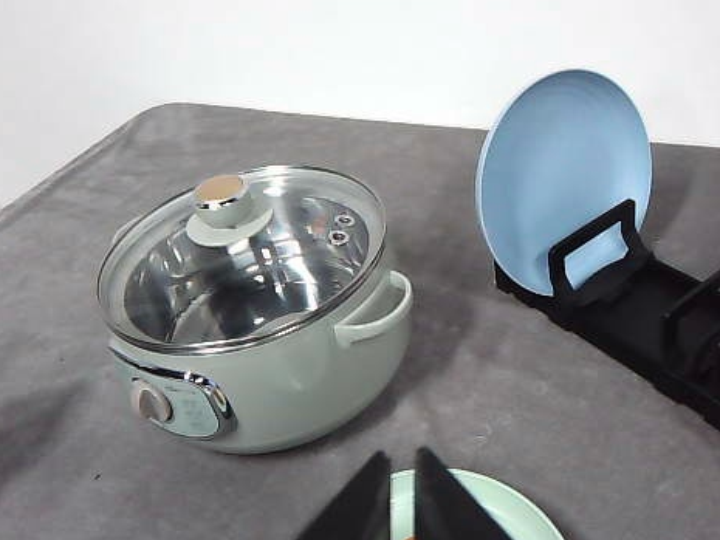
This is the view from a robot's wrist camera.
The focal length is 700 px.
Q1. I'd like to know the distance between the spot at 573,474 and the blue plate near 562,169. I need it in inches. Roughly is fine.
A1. approx. 11 in

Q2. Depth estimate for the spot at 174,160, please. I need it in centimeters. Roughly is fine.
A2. approx. 105 cm

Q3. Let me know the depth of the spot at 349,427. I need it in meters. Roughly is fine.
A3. approx. 0.59 m

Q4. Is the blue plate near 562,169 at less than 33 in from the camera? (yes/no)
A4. yes

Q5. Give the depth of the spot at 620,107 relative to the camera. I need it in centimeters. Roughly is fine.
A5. approx. 64 cm

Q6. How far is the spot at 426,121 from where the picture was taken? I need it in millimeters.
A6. approx. 996 mm

